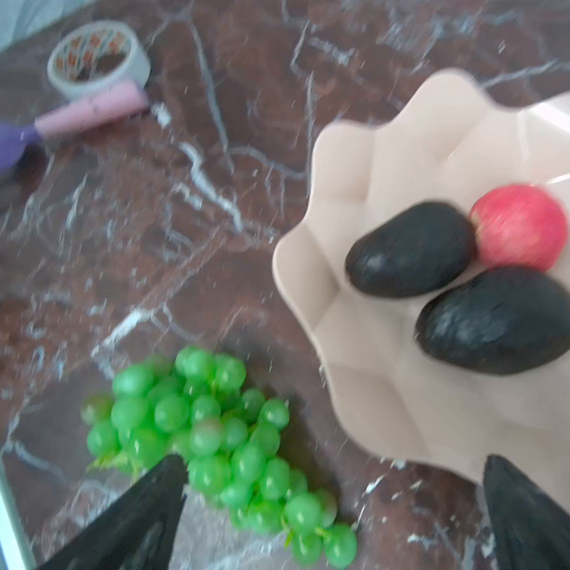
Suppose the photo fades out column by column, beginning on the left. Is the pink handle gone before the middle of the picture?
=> yes
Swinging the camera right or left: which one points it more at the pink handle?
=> left
